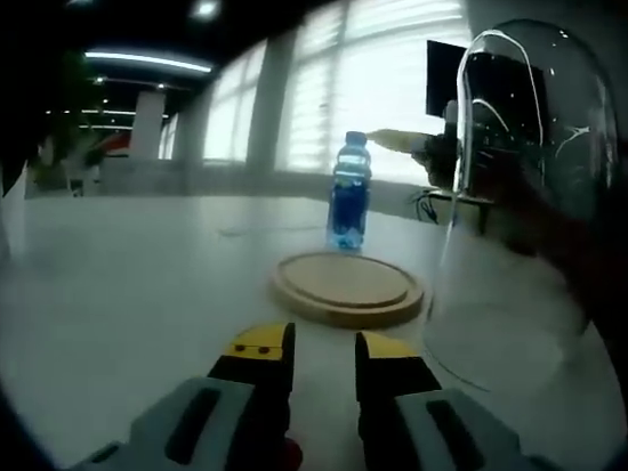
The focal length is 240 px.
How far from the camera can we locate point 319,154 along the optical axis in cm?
188.3

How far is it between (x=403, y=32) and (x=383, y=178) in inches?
44.40

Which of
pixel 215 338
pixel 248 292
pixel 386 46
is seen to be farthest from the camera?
pixel 386 46

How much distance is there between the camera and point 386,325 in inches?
7.79

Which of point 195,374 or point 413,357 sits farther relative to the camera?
point 195,374

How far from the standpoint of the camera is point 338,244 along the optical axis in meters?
0.44

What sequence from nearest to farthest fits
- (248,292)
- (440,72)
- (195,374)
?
(195,374)
(248,292)
(440,72)

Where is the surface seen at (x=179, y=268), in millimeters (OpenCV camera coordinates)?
(-174, 44, 276)

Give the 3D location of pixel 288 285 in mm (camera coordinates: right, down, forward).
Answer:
(-26, 51, 242)

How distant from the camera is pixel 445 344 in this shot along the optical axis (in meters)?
0.17

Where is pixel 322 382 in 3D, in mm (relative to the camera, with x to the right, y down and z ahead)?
(4, 93, 132)

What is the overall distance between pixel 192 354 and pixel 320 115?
2.01 metres

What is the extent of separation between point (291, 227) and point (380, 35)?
1.71 m

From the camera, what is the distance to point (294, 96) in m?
2.05

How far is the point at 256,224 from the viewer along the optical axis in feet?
1.92

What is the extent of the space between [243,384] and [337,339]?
0.12 metres

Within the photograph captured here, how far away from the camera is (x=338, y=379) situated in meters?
0.14

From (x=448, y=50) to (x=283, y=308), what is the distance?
1.16 meters

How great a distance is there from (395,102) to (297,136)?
3.286ft

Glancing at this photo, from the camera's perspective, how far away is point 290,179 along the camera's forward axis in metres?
2.17

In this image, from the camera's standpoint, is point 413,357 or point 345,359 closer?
point 413,357

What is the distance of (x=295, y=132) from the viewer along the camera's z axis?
2078 mm

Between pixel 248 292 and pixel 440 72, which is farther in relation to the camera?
pixel 440 72
